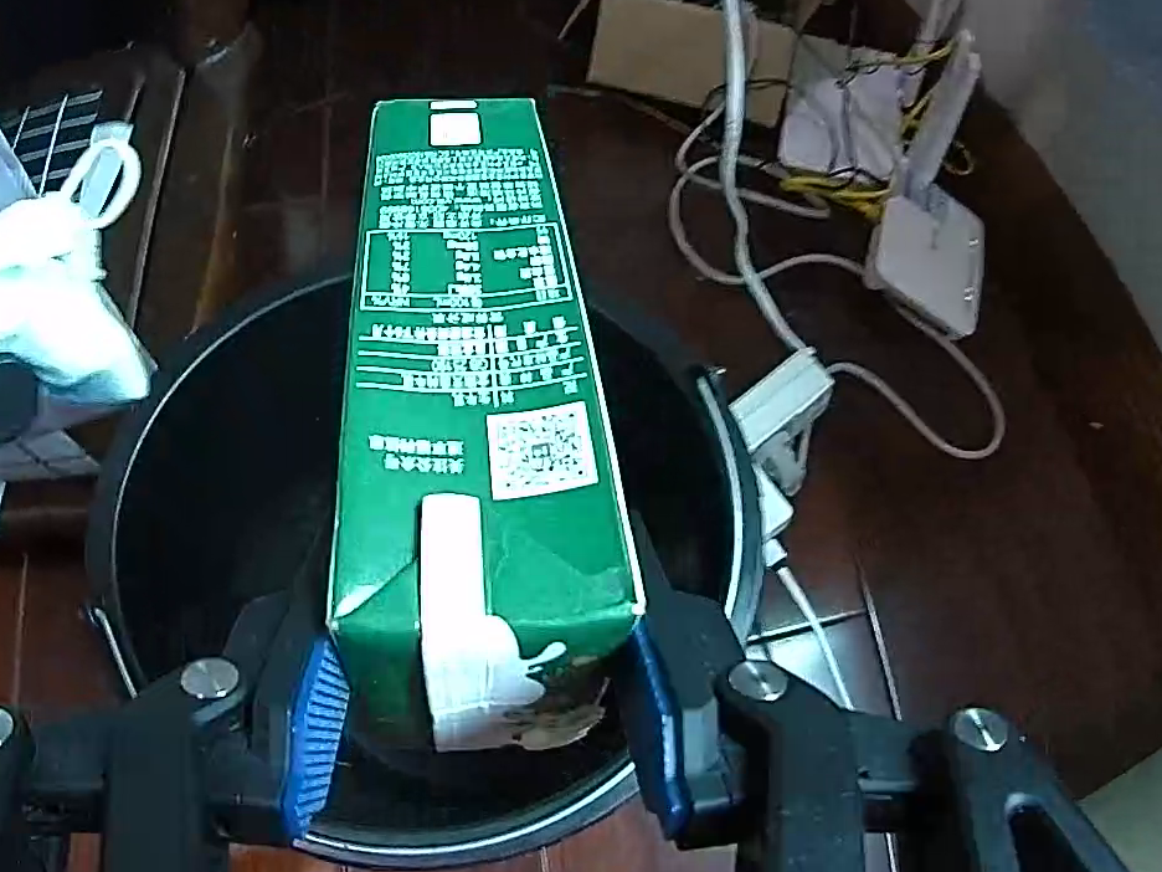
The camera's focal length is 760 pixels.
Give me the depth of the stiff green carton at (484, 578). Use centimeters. Approx. 8.7 centimeters
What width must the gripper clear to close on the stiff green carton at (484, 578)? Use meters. Approx. 0.037 meters
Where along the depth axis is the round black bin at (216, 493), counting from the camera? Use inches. Approx. 13.0 inches
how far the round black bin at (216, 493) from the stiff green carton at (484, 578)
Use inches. Approx. 10.8 inches
